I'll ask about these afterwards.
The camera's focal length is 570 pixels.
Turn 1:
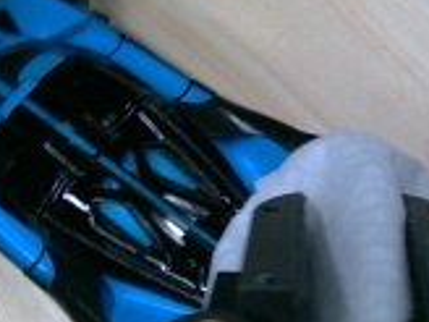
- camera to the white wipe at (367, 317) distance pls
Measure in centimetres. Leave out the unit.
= 7.7
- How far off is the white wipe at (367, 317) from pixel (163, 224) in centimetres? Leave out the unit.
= 5.6
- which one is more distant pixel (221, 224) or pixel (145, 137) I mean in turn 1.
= pixel (145, 137)
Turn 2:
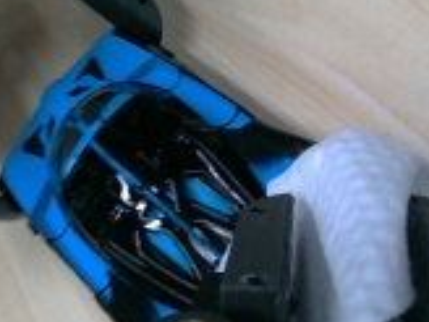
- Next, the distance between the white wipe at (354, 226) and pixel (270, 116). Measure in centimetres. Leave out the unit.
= 8.8
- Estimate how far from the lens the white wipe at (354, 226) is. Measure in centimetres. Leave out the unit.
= 8.7
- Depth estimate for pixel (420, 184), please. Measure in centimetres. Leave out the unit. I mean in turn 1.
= 11.1
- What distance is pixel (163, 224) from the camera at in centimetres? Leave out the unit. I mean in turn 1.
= 12.3
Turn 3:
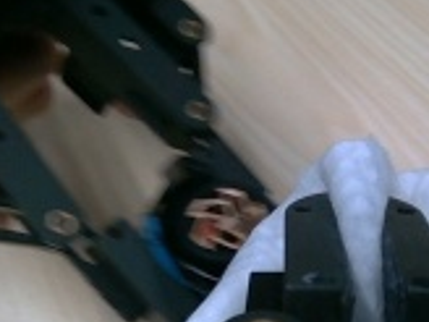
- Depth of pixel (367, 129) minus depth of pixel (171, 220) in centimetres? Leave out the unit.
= 7.9
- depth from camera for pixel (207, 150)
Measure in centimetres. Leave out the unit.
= 14.8
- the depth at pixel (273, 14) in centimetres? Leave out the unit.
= 27.4
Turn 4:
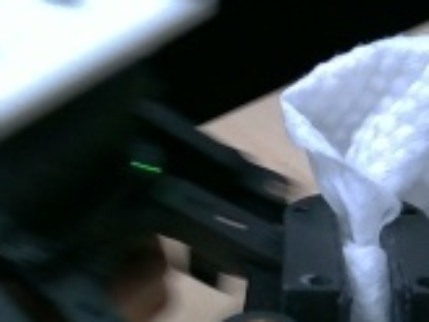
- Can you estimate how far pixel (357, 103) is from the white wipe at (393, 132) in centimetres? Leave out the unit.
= 1.0
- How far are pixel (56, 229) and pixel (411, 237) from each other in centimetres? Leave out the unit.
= 9.8
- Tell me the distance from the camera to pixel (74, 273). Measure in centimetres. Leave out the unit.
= 15.1
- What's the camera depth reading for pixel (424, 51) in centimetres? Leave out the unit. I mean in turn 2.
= 15.1
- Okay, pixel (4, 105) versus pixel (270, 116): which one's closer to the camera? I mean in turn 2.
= pixel (270, 116)
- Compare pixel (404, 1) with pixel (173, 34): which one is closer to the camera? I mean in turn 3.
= pixel (173, 34)
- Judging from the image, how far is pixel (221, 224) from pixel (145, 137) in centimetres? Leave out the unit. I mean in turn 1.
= 3.6
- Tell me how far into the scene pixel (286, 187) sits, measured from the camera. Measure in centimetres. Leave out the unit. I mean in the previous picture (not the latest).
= 21.0
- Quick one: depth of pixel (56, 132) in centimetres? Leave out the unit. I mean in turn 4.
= 13.8
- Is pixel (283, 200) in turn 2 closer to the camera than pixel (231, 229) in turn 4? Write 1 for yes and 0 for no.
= 1
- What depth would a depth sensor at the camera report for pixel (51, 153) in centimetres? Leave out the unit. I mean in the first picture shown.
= 14.6
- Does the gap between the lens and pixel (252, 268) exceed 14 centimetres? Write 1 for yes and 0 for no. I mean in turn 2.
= 0
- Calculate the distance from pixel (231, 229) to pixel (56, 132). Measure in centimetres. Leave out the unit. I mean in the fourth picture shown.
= 5.3
